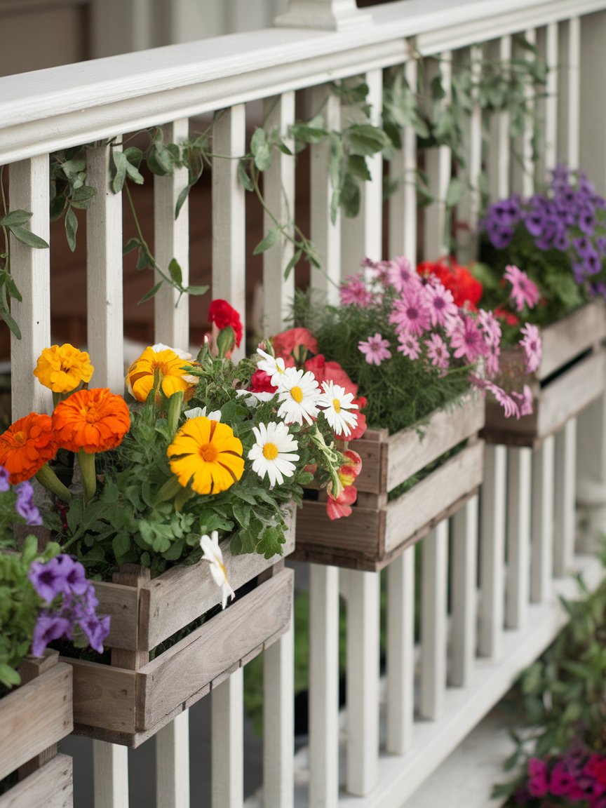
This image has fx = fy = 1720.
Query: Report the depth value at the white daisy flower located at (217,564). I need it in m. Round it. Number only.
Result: 1.63
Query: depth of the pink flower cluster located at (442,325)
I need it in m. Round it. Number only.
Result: 2.07
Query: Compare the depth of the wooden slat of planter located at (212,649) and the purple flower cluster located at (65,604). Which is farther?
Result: wooden slat of planter
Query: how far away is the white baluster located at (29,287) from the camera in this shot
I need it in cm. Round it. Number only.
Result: 173
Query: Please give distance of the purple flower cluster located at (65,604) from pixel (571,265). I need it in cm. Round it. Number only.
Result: 126
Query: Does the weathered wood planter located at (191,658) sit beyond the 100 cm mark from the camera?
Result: Yes.
